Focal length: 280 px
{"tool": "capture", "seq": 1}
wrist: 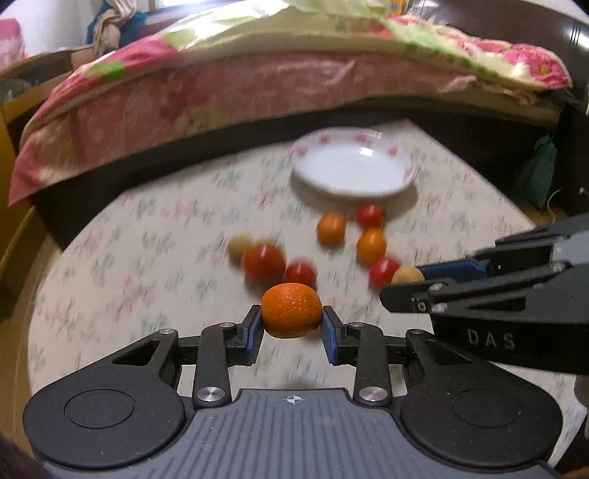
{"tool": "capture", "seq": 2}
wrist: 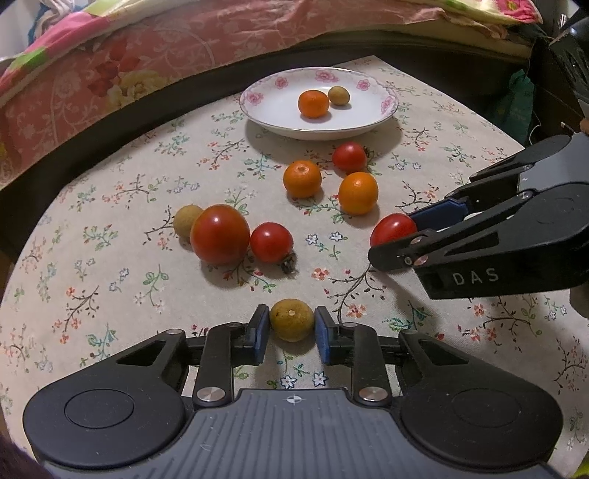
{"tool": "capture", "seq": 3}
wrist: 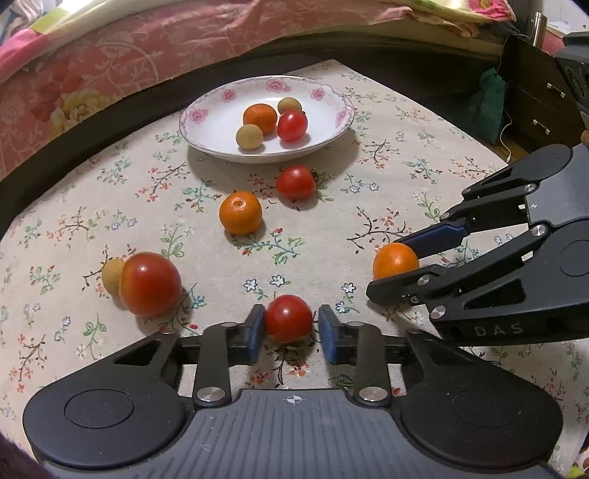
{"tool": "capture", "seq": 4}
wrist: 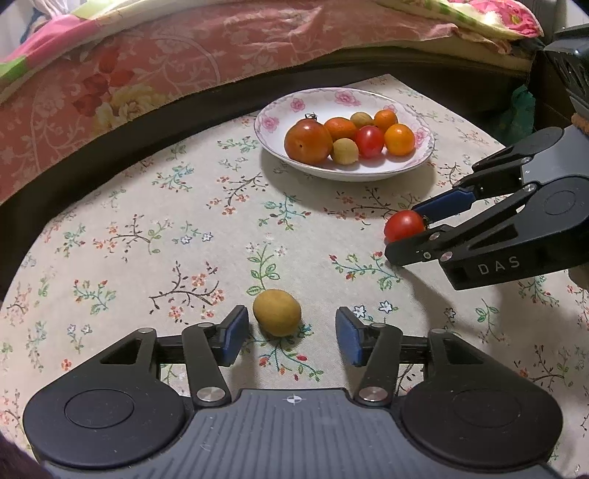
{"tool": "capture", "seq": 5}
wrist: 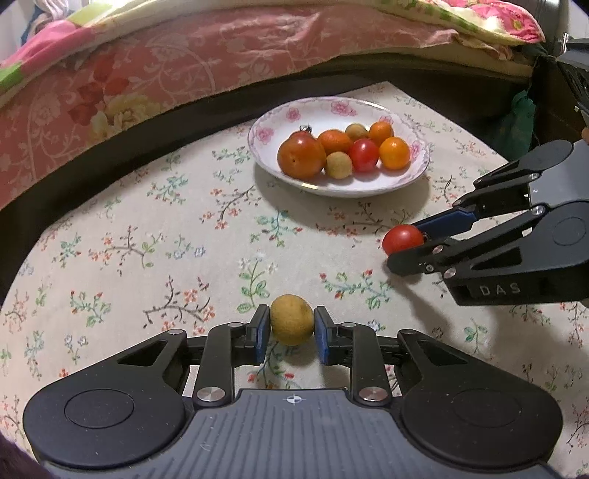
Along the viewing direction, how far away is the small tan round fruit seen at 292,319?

140 millimetres

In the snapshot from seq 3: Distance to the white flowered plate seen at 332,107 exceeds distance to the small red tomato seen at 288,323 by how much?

139 millimetres

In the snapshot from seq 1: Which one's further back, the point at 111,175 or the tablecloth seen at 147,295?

the point at 111,175

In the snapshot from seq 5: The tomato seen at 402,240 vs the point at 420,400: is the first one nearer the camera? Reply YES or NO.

NO

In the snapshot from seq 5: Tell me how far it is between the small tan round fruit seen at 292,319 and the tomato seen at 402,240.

96 millimetres

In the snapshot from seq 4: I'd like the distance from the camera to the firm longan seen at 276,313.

143 millimetres

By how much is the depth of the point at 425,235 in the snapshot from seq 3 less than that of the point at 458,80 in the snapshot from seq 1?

295 millimetres

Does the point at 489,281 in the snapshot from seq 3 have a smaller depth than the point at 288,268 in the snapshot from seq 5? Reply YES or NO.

YES

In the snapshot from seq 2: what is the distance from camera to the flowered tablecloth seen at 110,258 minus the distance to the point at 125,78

-55 millimetres

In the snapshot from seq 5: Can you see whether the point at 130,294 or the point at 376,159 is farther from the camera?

the point at 376,159

